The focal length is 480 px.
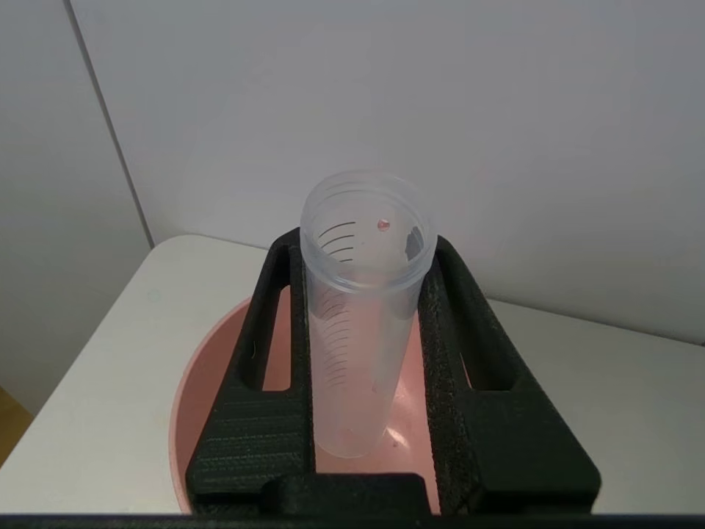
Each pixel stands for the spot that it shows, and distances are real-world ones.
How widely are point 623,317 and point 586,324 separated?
0.03 m

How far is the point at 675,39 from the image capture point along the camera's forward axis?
0.20m

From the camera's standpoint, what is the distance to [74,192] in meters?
0.34

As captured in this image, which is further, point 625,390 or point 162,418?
point 625,390

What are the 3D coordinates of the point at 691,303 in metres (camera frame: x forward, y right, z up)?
(0.308, 0.210, -0.024)

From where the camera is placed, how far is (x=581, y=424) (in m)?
0.28

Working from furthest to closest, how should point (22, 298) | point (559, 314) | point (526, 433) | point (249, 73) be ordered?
1. point (22, 298)
2. point (559, 314)
3. point (249, 73)
4. point (526, 433)

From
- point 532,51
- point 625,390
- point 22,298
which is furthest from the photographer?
point 22,298

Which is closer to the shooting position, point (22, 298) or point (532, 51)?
point (532, 51)

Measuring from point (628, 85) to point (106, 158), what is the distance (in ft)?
0.98

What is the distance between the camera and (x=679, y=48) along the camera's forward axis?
0.660 feet

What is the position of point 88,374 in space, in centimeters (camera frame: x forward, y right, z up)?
(28.5, -16.6, -6.9)

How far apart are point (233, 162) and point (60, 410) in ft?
0.59

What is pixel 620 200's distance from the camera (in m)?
0.26

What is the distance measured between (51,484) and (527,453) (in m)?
0.27

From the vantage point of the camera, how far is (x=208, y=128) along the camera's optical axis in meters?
0.28

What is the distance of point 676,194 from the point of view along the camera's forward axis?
0.25 metres

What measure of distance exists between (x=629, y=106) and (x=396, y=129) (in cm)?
10.8

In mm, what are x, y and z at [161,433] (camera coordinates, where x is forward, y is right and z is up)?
(266, -110, -98)

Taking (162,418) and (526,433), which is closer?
(526,433)

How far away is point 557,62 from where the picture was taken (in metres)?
0.21

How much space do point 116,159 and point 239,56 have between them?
0.417 feet

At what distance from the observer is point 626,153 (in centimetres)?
24.0
